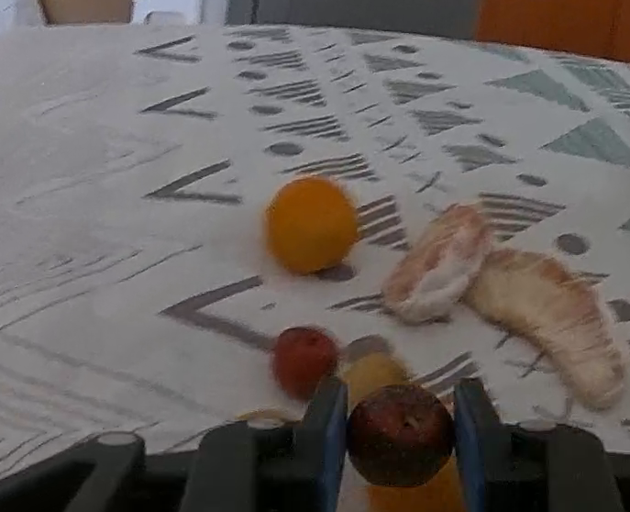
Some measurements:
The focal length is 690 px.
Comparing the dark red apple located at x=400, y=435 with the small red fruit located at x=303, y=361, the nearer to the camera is the dark red apple.
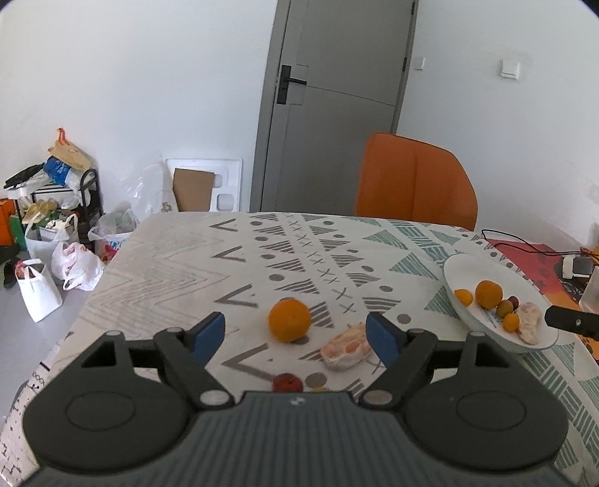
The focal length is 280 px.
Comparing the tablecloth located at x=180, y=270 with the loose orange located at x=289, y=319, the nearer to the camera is the loose orange.
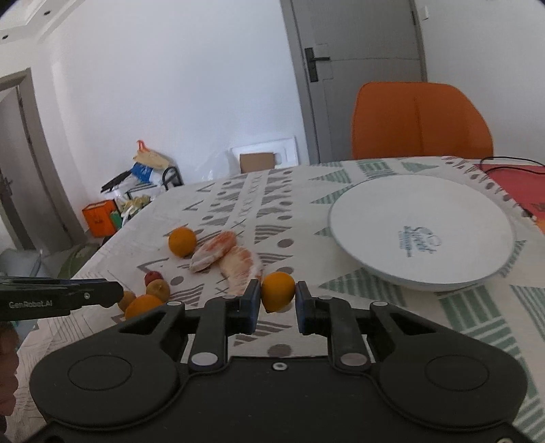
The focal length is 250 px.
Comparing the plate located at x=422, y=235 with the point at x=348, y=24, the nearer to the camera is the plate located at x=422, y=235.
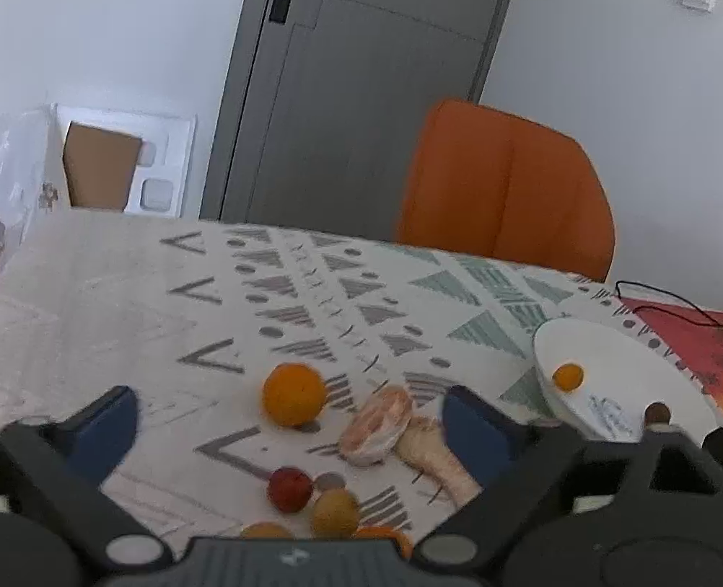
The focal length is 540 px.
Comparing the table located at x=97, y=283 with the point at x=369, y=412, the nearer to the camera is the point at x=369, y=412.
